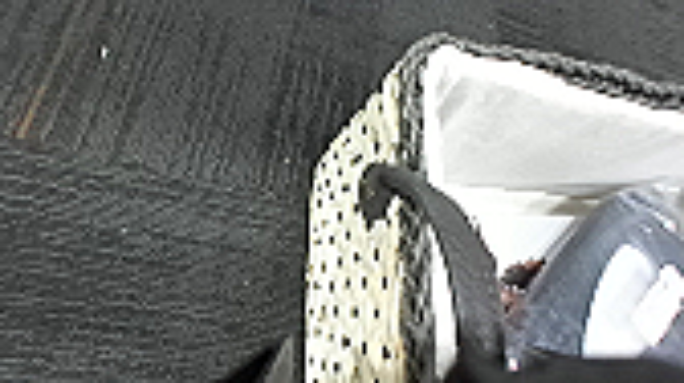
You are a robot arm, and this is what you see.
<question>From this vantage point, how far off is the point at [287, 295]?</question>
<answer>About 0.296 m.</answer>
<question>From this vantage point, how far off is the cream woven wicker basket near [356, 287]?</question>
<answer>About 0.211 m.</answer>
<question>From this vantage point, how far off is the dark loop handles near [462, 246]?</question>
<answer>About 0.108 m.</answer>
